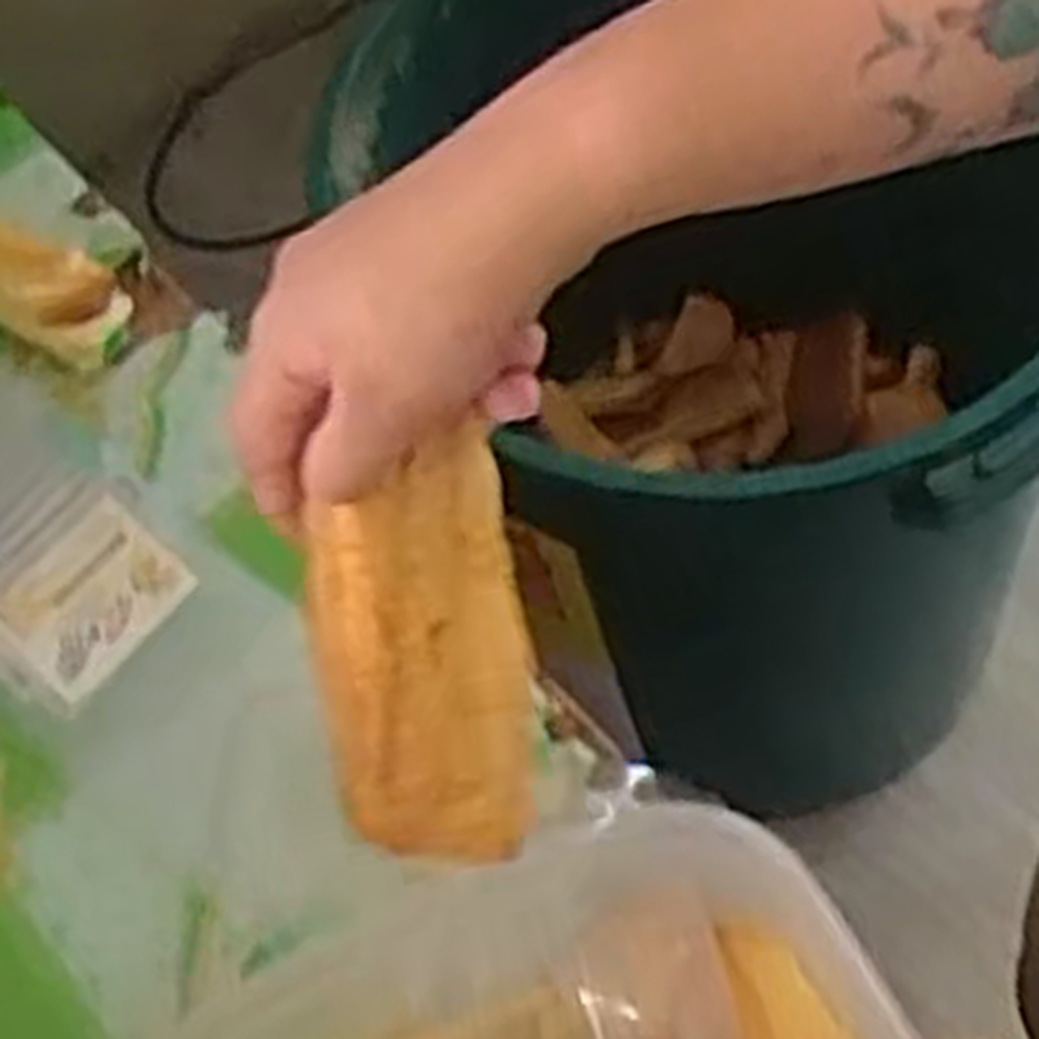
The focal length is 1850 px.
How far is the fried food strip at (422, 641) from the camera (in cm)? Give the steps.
Edges: (424, 447), (500, 861)
True size ≈ 11.2 cm
Size in the image = sqrt((500 - 424)^2 + (861 - 447)^2) = 421 px
Depth = focal length * true size / size in the image = 1850 * 11.2 / 421 = 49.2 cm
